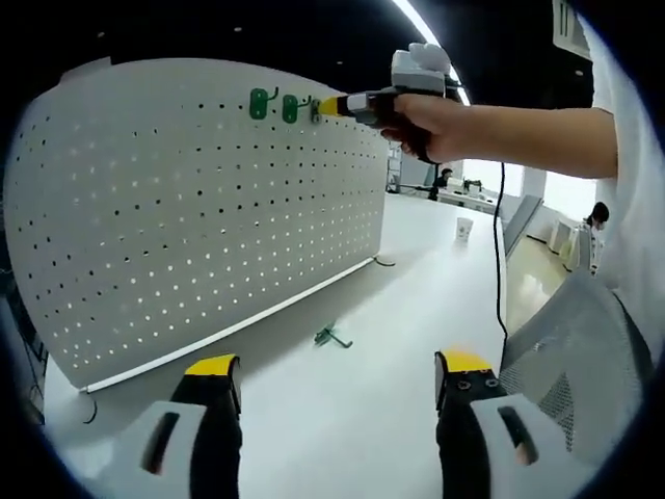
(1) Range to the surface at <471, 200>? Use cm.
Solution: 291.6 centimeters.
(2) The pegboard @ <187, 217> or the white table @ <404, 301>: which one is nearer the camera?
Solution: The pegboard.
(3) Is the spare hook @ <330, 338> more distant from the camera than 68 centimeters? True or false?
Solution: False.
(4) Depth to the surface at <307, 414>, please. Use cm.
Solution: 18.8 centimeters.
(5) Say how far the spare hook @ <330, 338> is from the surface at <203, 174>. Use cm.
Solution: 27.4 centimeters.
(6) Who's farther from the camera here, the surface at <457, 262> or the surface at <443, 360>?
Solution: The surface at <457, 262>.
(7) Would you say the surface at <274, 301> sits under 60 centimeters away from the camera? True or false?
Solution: True.
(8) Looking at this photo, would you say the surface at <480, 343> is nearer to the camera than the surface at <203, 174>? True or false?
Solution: False.
